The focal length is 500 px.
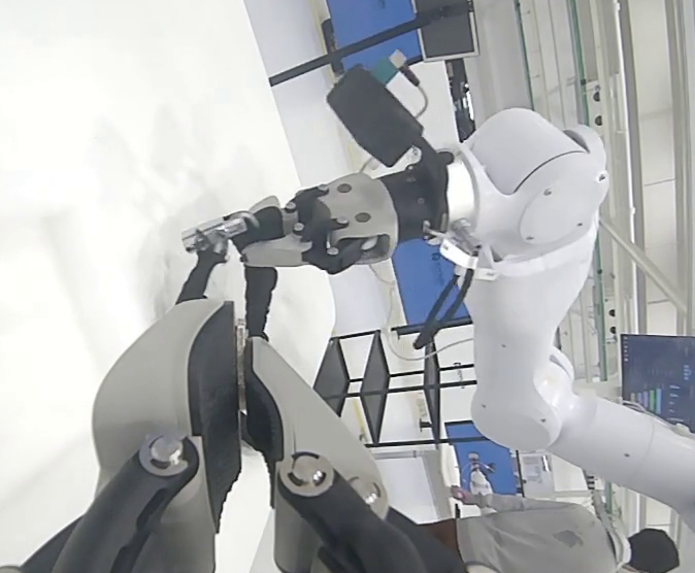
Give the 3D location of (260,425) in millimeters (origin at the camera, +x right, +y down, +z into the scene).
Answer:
(-20, 32, 112)

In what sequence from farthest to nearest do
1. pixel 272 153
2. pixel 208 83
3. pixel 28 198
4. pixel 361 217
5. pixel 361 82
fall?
pixel 272 153, pixel 208 83, pixel 361 217, pixel 361 82, pixel 28 198

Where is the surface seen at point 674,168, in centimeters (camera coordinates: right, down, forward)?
(286.0, -103.3, 502.4)

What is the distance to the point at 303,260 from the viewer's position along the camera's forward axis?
39.0 centimetres

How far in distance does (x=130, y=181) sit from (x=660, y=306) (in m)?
5.90

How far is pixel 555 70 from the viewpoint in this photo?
4.93 metres

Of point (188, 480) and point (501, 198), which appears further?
point (501, 198)

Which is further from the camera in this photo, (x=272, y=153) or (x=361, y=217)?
(x=272, y=153)

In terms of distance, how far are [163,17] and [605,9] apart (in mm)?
5212

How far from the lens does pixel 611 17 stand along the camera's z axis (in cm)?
469.6

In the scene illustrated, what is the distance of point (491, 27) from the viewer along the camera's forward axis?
190.44 inches

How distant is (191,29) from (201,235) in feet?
0.94

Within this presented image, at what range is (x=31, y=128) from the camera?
269 mm

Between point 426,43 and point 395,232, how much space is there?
233.0 cm

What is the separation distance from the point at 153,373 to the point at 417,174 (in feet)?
1.09

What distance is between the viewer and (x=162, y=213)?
0.39 meters

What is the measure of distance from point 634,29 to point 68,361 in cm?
556.9

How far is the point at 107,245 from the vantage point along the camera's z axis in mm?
317

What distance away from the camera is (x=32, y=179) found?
261 millimetres

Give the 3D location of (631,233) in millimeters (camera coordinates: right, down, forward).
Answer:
(2655, -490, 5313)

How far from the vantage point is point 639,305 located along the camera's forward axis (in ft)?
17.68

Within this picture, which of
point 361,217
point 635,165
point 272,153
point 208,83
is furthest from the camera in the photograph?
point 635,165

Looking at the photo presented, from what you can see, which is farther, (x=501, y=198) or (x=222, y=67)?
(x=222, y=67)
